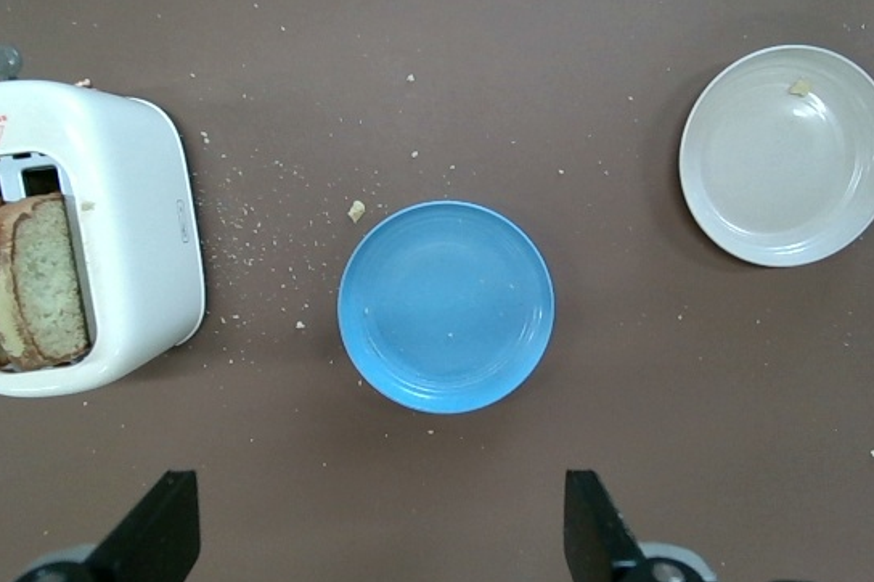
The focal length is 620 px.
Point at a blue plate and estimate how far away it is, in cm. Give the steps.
Location: (444, 290)
Opposite edges: (338, 307), (553, 307)
Size in the image = 553 - 338 = 215 px
True size ≈ 19.8 cm
Depth = focal length * true size / size in the image = 620 * 19.8 / 215 = 57.1 cm
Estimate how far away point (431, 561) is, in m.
0.622
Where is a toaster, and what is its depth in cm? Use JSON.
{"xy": [8, 140], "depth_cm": 41.7}
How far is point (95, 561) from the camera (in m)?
0.114
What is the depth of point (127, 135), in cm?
46.4
